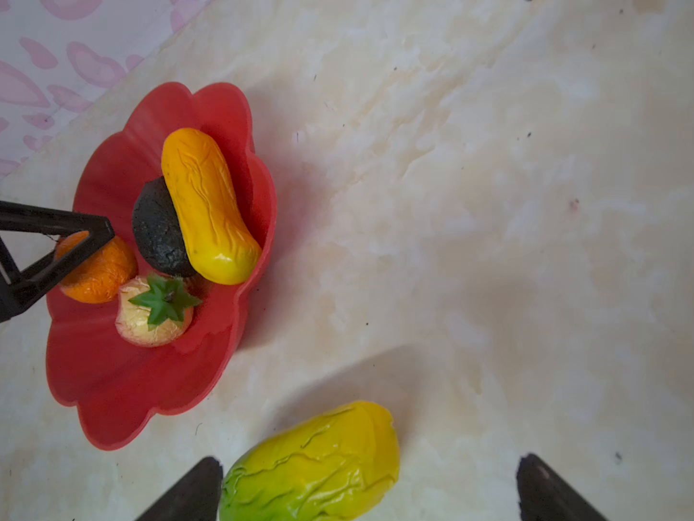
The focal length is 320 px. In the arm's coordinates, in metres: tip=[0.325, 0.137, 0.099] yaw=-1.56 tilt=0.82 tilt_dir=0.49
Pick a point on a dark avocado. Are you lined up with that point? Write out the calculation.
Dark avocado: at (155, 223)
Going straight down, the gripper lands at: (438, 429)
Offset right in the image ≈ -0.188 m
Offset up in the image ≈ 0.129 m
Image right, in the arm's axes = (cos(yaw), sin(yaw)) = (cos(-1.56), sin(-1.56)) = (0.011, -1.000)
Image up, in the arm's axes = (-sin(yaw), cos(yaw)) = (1.000, 0.011)
Move = offset right * image right + offset up * image up = -0.188 * (0.011, -1.000) + 0.129 * (1.000, 0.011) = (0.127, 0.189) m
New position = tip + move = (0.325, 0.137) + (0.127, 0.189) = (0.452, 0.326) m
Length of the move = sqrt(0.127^2 + 0.189^2) = 0.228 m
Lined up (within 0.02 m)? 0.228 >= 0.02, so no
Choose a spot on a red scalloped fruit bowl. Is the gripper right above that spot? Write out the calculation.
Red scalloped fruit bowl: at (123, 382)
Going straight down, the gripper lands at: (438, 429)
Offset right in the image ≈ -0.233 m
Offset up in the image ≈ 0.024 m
Image right, in the arm's axes = (cos(yaw), sin(yaw)) = (cos(-1.56), sin(-1.56)) = (0.011, -1.000)
Image up, in the arm's axes = (-sin(yaw), cos(yaw)) = (1.000, 0.011)
Move = offset right * image right + offset up * image up = -0.233 * (0.011, -1.000) + 0.024 * (1.000, 0.011) = (0.021, 0.233) m
New position = tip + move = (0.325, 0.137) + (0.021, 0.233) = (0.346, 0.370) m
Length of the move = sqrt(0.021^2 + 0.233^2) = 0.234 m
Lined up (within 0.02 m)? 0.234 >= 0.02, so no
